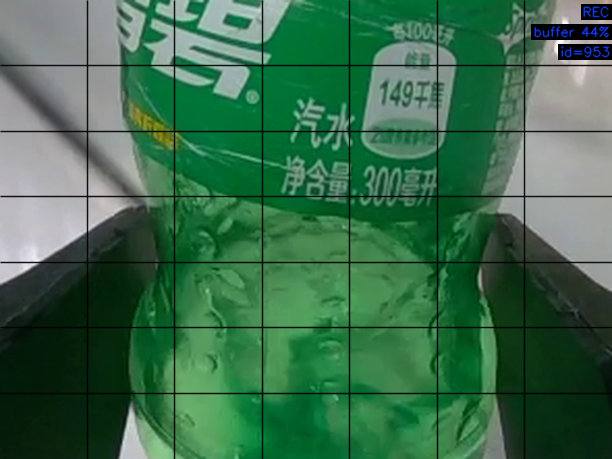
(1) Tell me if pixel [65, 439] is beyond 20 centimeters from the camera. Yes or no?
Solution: no
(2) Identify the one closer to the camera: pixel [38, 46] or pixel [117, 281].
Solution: pixel [117, 281]
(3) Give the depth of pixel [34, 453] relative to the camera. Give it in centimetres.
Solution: around 10.0 centimeters
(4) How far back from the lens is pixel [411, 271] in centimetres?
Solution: around 11.9 centimeters
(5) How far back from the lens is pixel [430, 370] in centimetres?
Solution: around 12.6 centimeters
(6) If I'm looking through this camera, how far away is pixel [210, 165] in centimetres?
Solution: around 10.8 centimeters
